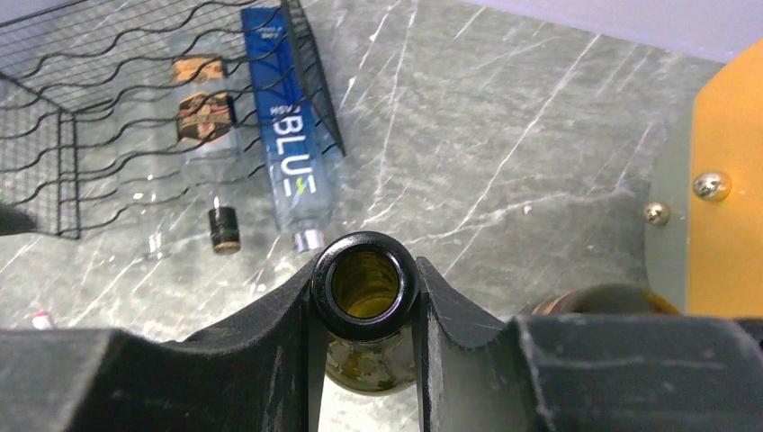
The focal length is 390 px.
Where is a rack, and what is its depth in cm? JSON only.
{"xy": [88, 38], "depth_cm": 59.7}
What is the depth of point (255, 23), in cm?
46.5
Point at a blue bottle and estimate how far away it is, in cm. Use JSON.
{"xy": [300, 184], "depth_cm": 39.8}
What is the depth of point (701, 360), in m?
0.03
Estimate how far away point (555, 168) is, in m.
0.45
